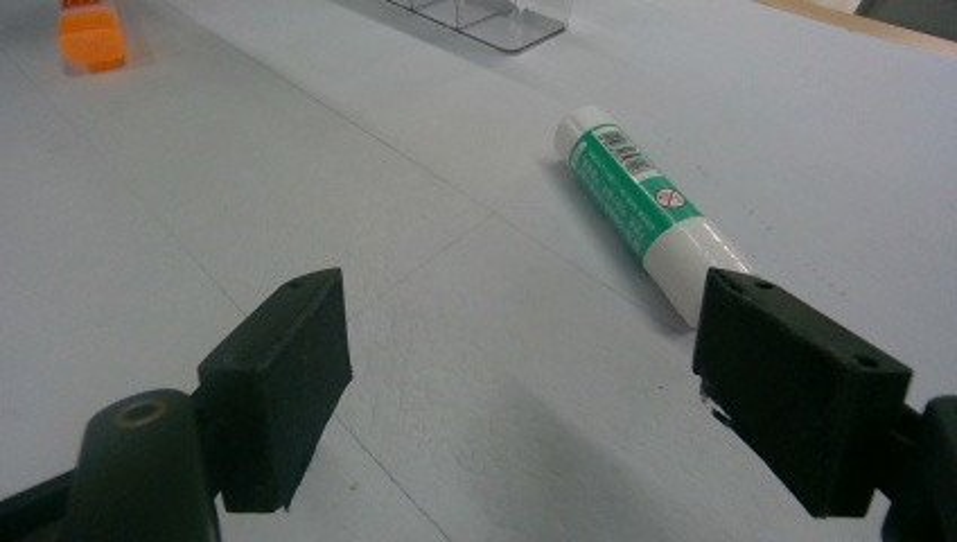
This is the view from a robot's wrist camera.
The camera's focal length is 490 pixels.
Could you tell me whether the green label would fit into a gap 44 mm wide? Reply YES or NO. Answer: YES
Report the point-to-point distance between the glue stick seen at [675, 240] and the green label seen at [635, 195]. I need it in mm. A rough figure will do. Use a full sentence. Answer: The vector from the glue stick seen at [675, 240] to the green label seen at [635, 195] has a length of 23 mm.
